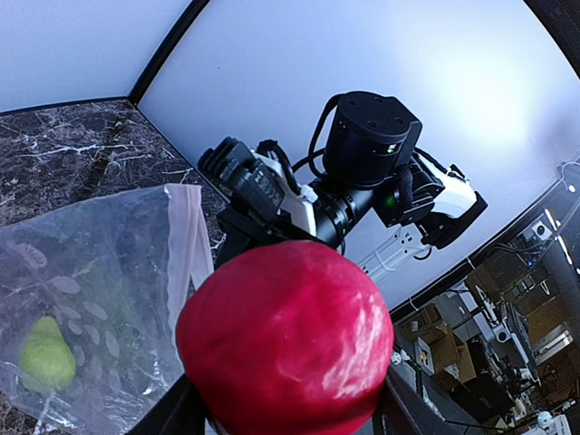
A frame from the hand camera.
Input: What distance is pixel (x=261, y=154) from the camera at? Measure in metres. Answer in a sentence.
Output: Seen from the camera, pixel (x=261, y=154) lies at a depth of 0.17 metres.
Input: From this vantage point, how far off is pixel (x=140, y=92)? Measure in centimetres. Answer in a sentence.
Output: Pixel (x=140, y=92) appears at a camera distance of 82 centimetres.
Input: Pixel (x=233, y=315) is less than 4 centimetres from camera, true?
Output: no
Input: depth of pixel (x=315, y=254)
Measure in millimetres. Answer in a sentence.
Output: The range from the camera to pixel (x=315, y=254) is 88 millimetres.
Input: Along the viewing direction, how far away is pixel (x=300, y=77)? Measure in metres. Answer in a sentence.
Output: Pixel (x=300, y=77) has a depth from the camera of 0.71 metres.
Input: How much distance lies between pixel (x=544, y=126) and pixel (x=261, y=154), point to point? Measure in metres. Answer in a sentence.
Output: The distance separating pixel (x=544, y=126) and pixel (x=261, y=154) is roughly 0.80 metres.
